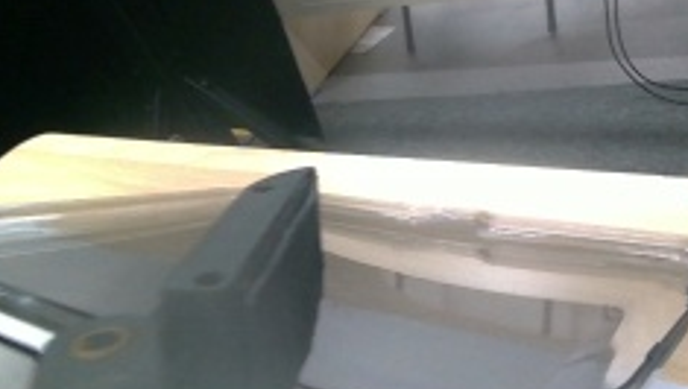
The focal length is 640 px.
What's the camera's distance to the point at (630, 42)? Use cm. Format: JSON
Answer: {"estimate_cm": 143}
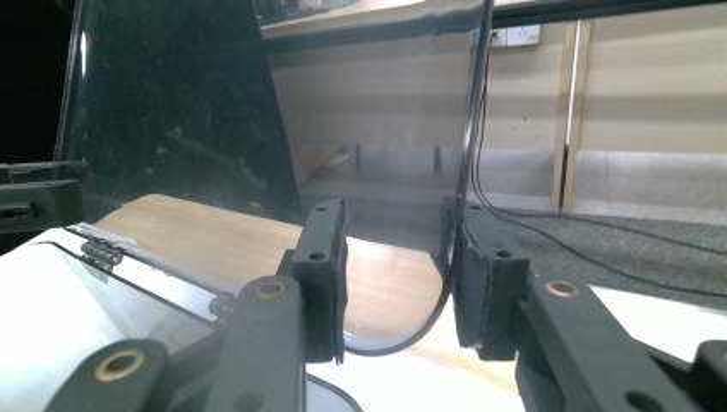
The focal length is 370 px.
What's the camera's distance to the point at (552, 150)? Use cm. Format: JSON
Answer: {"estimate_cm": 120}
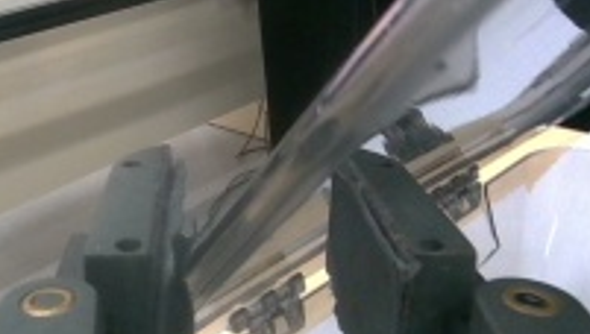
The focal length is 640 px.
What's the camera's distance to the point at (239, 4)? Use cm. Format: JSON
Answer: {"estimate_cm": 170}
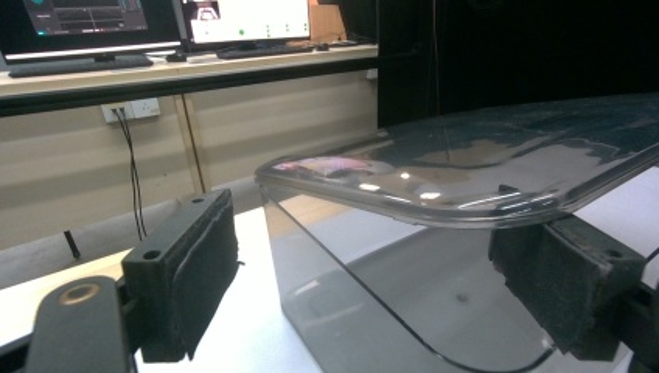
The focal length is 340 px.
What's the camera's distance to the point at (552, 297)? Use cm. Format: JSON
Answer: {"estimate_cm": 7}
